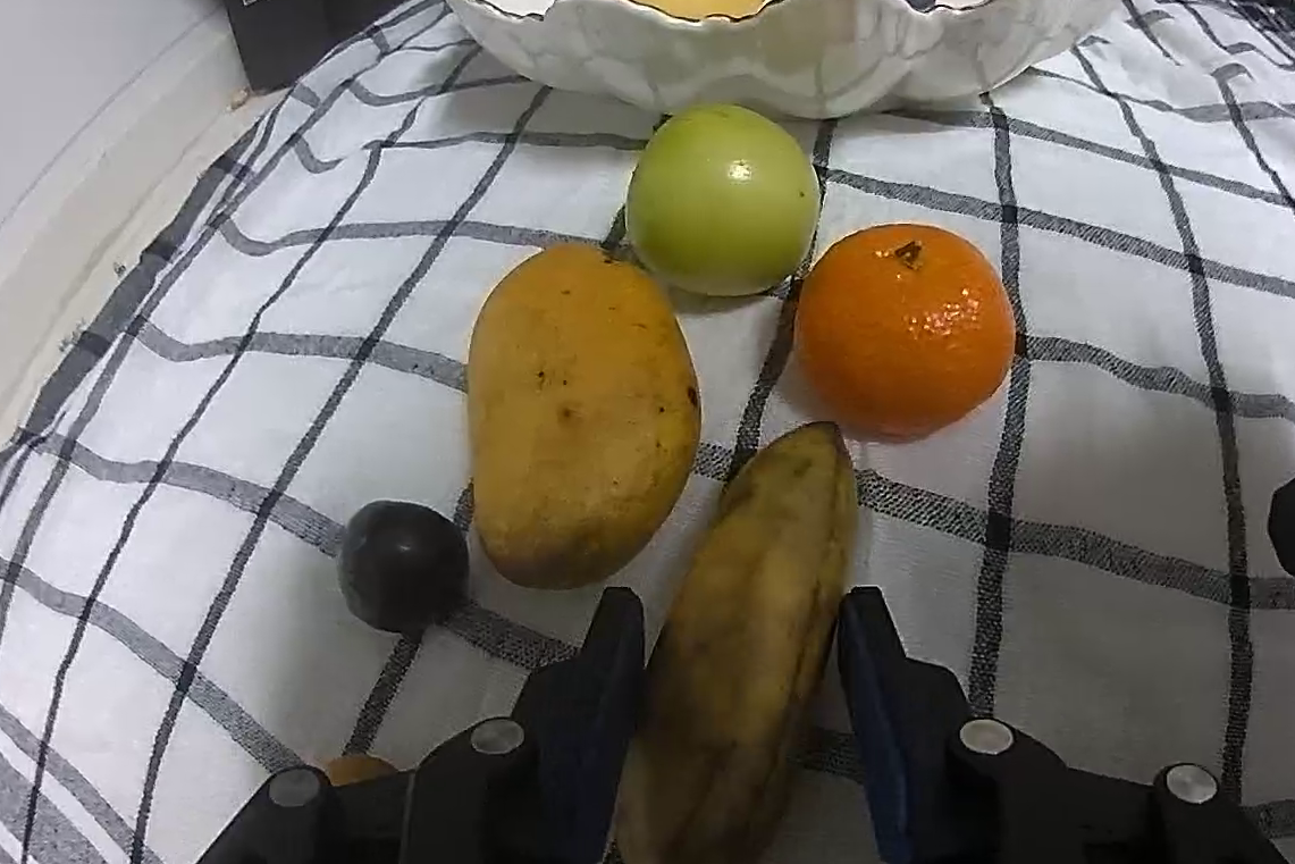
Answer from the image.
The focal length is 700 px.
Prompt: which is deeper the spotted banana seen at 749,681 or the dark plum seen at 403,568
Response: dark plum

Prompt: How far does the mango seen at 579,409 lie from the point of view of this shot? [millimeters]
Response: 127

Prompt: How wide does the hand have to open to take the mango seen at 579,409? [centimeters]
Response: 4.8

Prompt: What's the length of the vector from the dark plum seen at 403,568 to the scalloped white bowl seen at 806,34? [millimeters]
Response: 156

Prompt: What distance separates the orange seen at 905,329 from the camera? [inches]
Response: 5.2

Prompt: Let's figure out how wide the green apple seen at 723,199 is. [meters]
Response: 0.046

